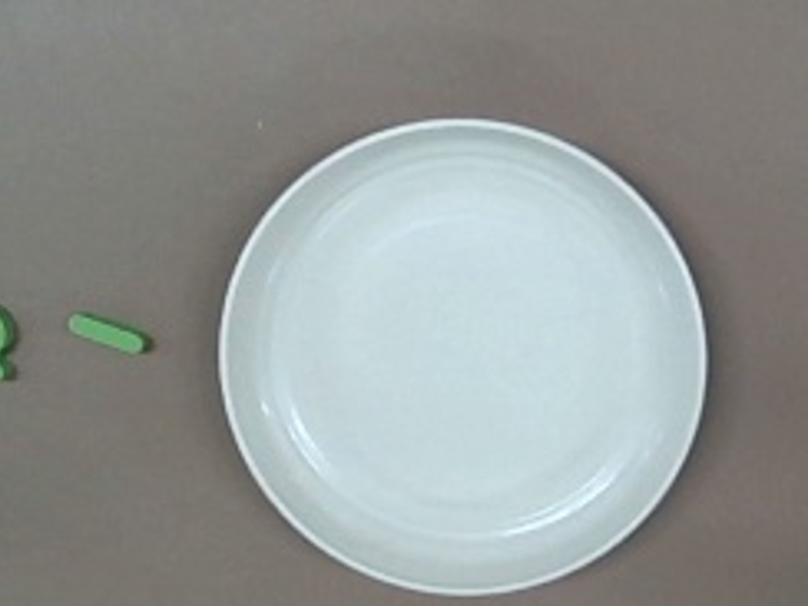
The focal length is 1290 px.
> Looking at the plate at (465, 326), how wide is it, in centimetres?
19.8 cm
> Estimate depth: the plate at (465, 326). Give it in centimetres.
54.1 cm.
